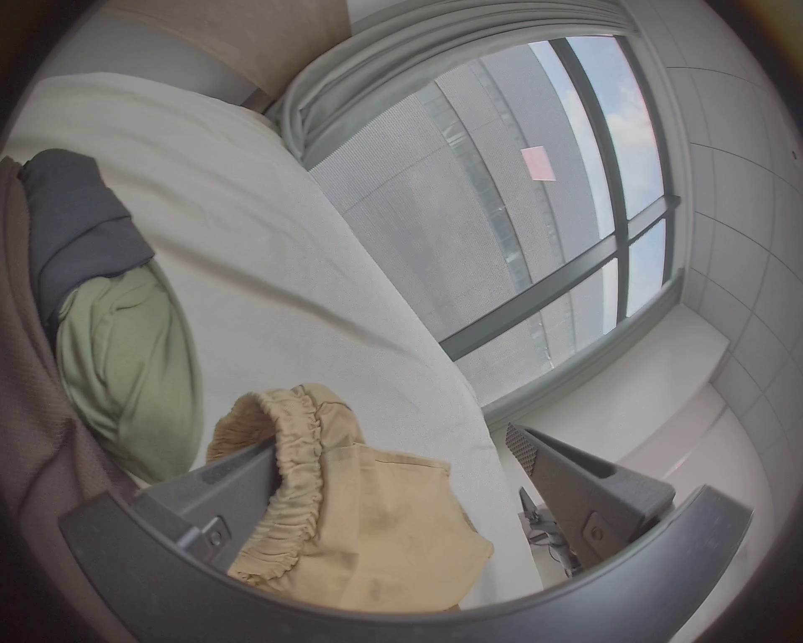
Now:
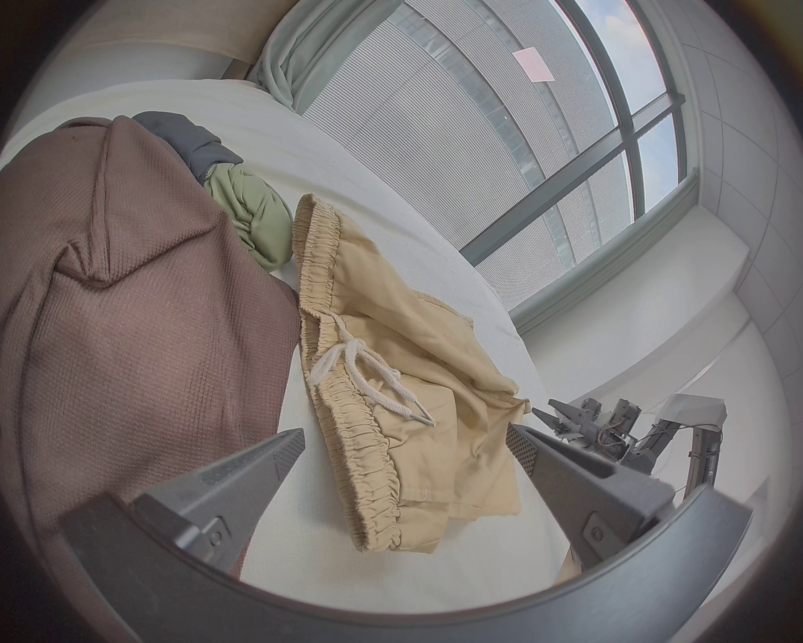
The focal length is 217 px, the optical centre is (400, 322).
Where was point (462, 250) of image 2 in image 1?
[445, 342]
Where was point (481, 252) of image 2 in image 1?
[464, 347]
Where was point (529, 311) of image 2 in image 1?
[504, 409]
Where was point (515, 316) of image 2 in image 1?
[489, 413]
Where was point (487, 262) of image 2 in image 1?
[469, 357]
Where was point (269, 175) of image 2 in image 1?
[207, 266]
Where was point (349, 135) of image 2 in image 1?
[351, 205]
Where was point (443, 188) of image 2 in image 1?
[436, 277]
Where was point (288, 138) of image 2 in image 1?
[274, 199]
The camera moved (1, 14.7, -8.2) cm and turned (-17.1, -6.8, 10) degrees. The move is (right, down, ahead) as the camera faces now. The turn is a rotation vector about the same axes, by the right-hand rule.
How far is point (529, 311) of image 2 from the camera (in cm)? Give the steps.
Same point in image 1: (504, 409)
Lens distortion: too large to triangulate
Depth by eye: about 169.3 cm
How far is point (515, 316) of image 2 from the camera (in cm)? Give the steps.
Same point in image 1: (489, 413)
Lens distortion: too large to triangulate
Depth by eye: about 172.2 cm
